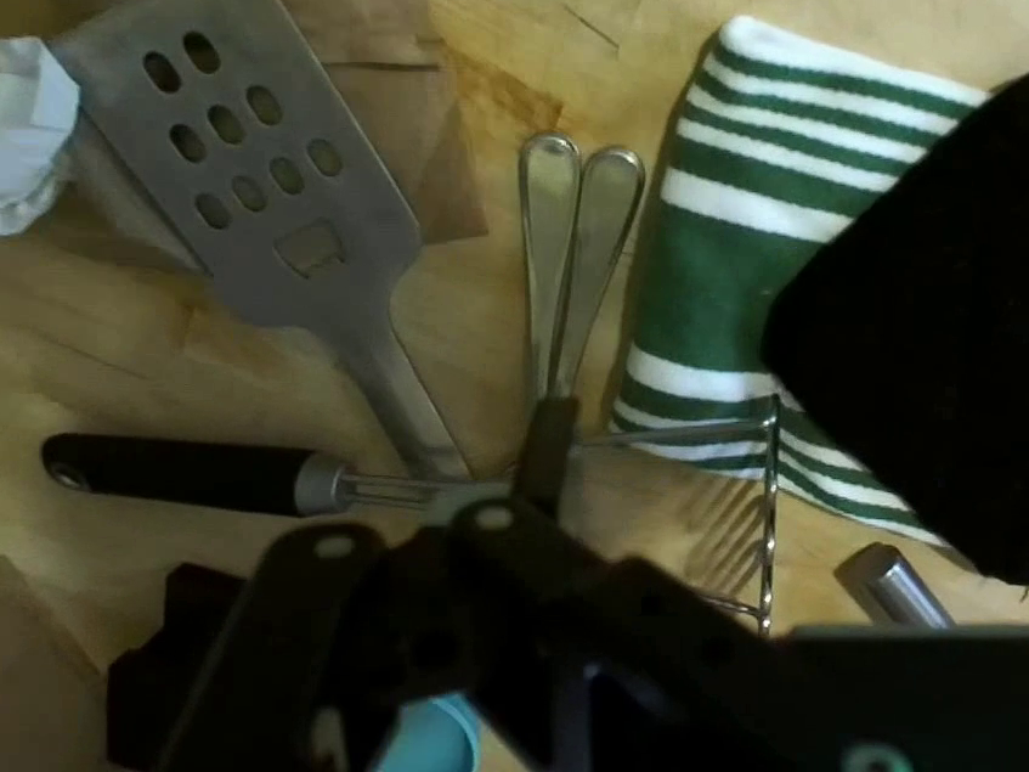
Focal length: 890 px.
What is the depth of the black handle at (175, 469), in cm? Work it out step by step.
Physical span ≈ 2.5 cm
Endpoints: (172, 502), (178, 441)
Span in the image = √((178 − 172)² + (502 − 441)²) = 61 px
Depth = focal length × physical span ÷ span in the image = 890 × 2.5 ÷ 61 = 36.5 cm
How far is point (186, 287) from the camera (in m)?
0.361
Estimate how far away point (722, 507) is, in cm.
38.1
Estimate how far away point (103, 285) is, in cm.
36.3
